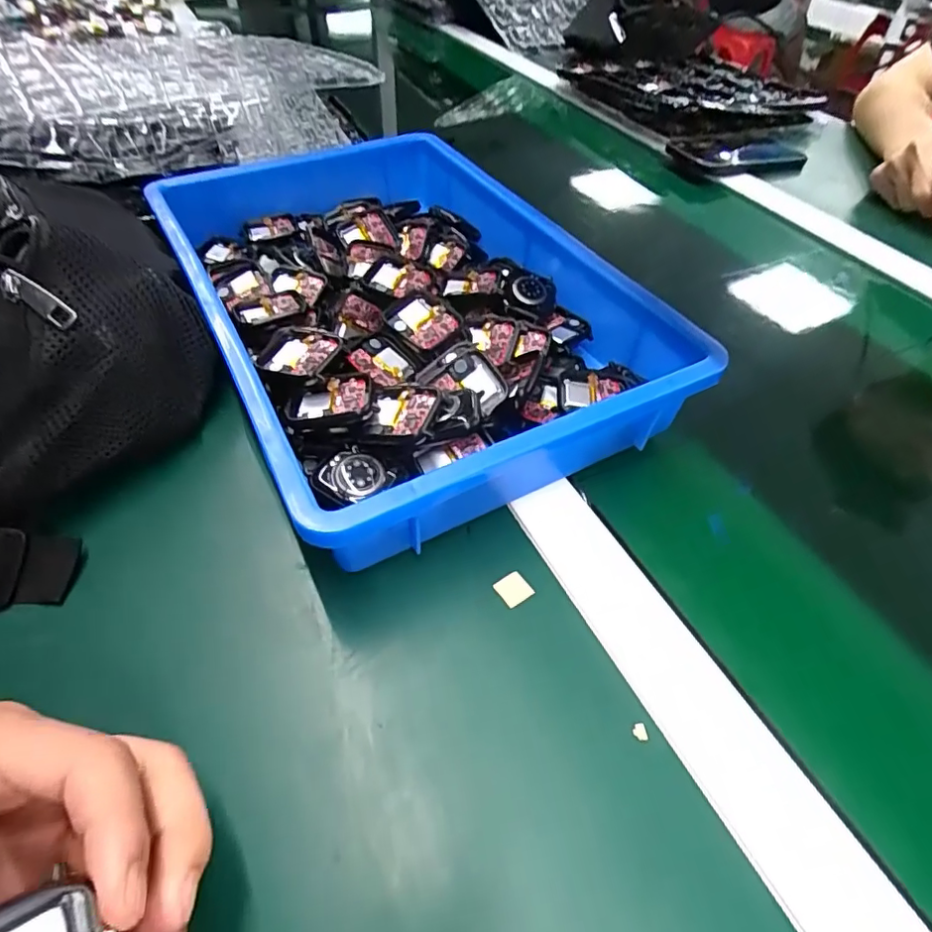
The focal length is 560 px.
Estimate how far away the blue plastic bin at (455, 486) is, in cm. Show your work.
Edge pixels: (296, 534), (719, 343)
Real size: about 33.3 cm
Apparent size = sqrt((719 - 296)^2 + (534 - 343)^2) = 464 px
Depth = focal length * real size / apparent size = 560 * 33.3 / 464 = 40.2 cm
